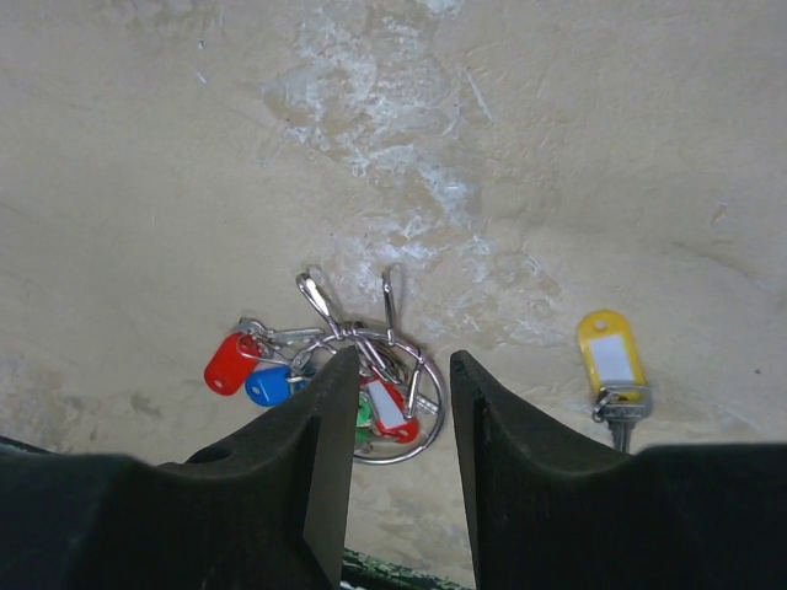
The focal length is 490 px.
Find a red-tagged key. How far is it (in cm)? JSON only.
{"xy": [228, 369], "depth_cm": 27.3}
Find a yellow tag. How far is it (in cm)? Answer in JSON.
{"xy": [605, 337], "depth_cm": 21.4}
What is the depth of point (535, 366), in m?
0.229
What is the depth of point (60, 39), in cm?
22.1
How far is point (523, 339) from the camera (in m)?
0.225
